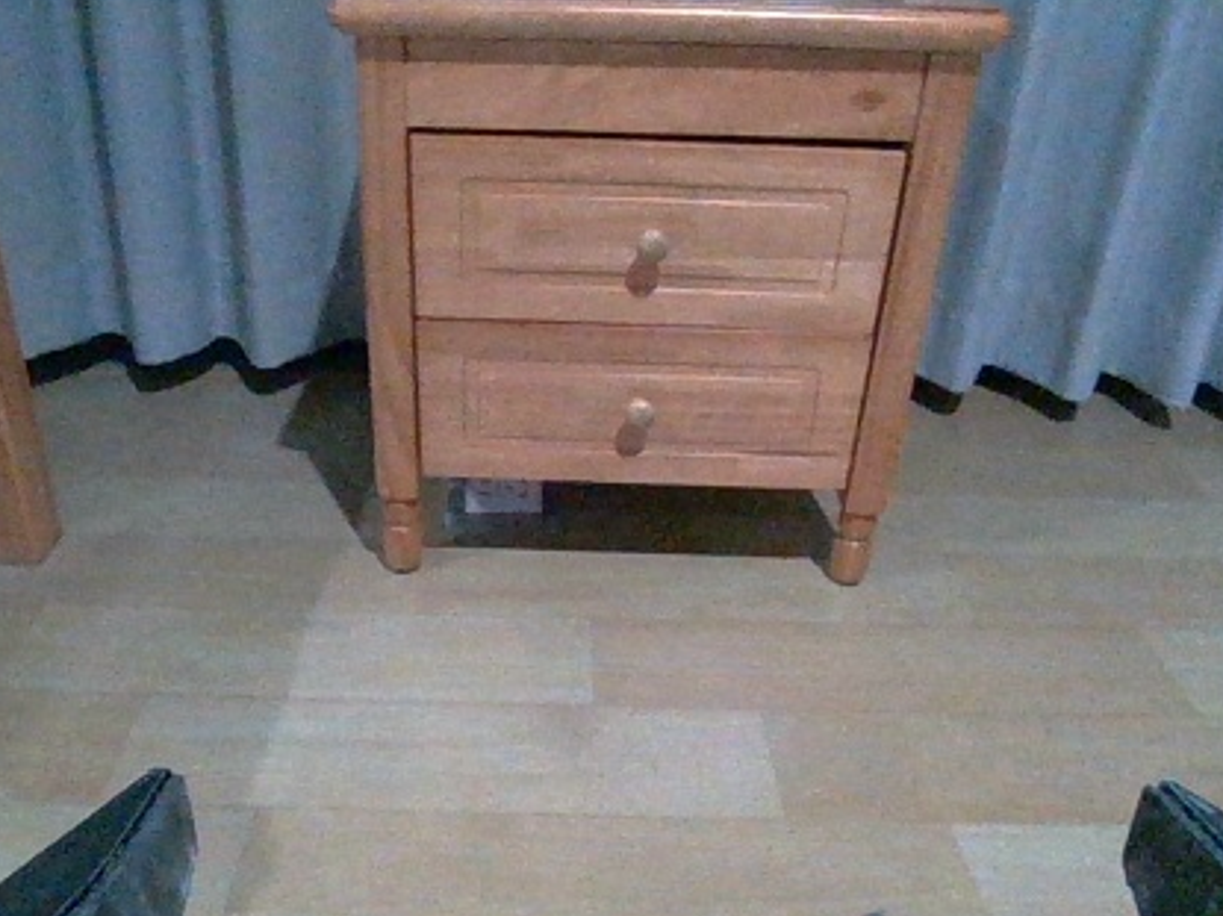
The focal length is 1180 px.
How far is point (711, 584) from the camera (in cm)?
109.3
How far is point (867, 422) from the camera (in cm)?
95.8
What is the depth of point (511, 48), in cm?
82.2
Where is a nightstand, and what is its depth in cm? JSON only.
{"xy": [658, 184], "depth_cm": 87.3}
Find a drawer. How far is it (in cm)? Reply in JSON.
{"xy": [534, 228], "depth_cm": 88.9}
